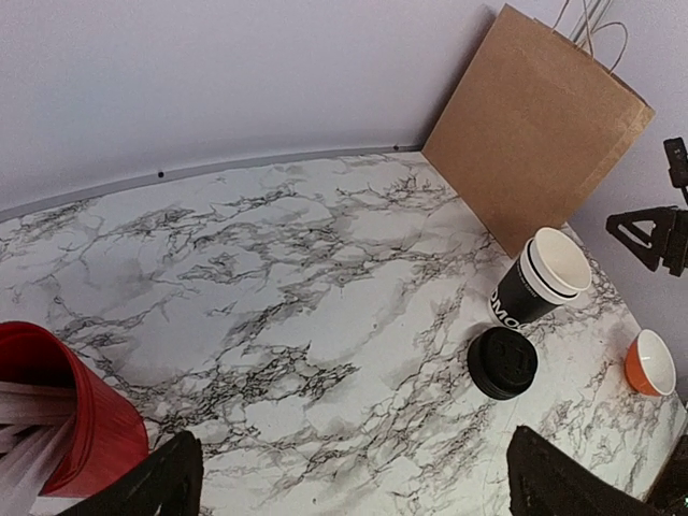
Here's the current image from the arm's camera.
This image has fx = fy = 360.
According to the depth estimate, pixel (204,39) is 345 millimetres from the camera.
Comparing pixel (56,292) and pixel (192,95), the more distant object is pixel (192,95).
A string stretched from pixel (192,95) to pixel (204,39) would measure 78 millimetres.
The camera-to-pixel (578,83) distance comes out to 364 millimetres.
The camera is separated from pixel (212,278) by 384 millimetres.
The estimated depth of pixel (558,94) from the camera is 394 millimetres.
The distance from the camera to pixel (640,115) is 319 millimetres.
